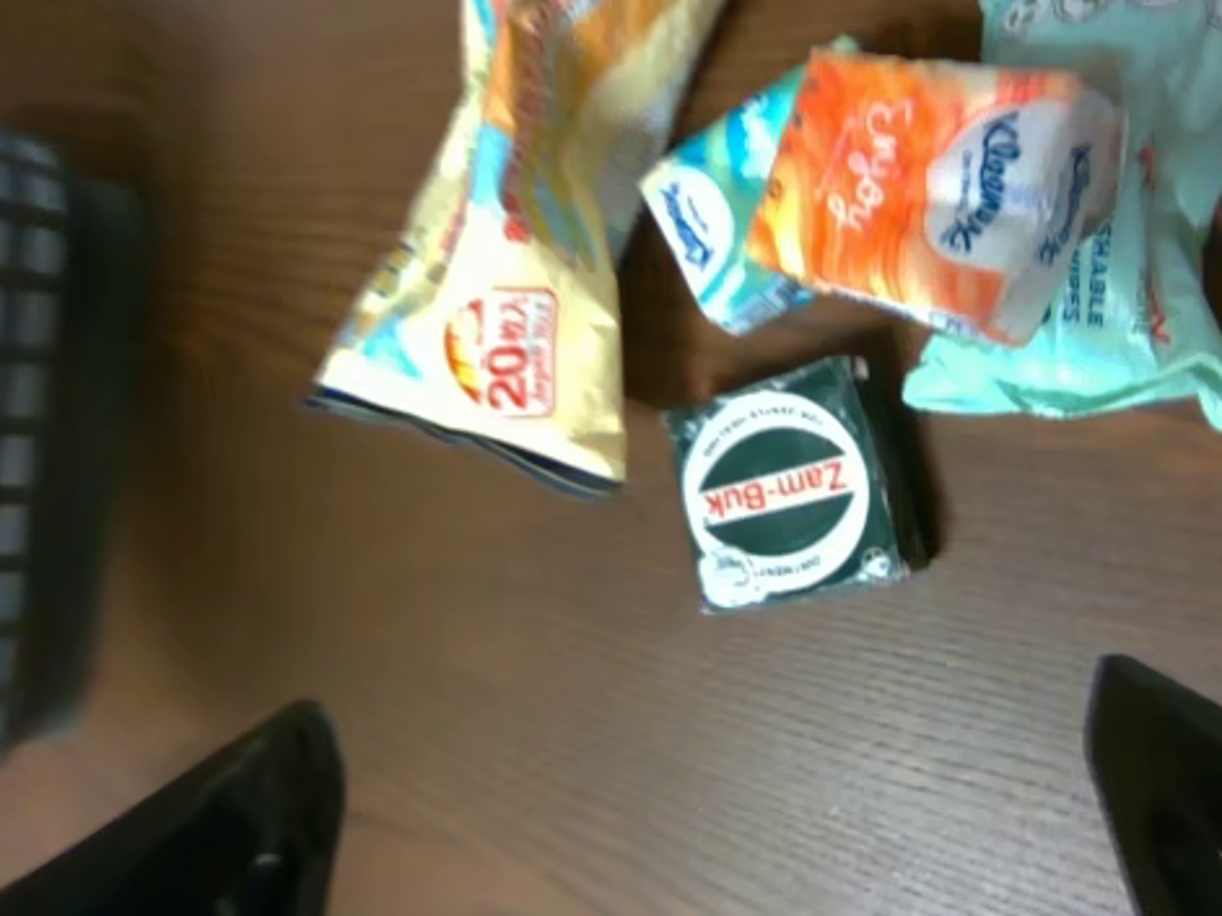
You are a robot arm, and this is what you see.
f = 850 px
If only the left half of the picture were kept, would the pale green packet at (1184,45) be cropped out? Yes.
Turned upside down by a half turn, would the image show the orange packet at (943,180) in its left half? Yes.
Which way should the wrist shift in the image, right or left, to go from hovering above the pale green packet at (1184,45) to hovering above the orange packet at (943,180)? Left.
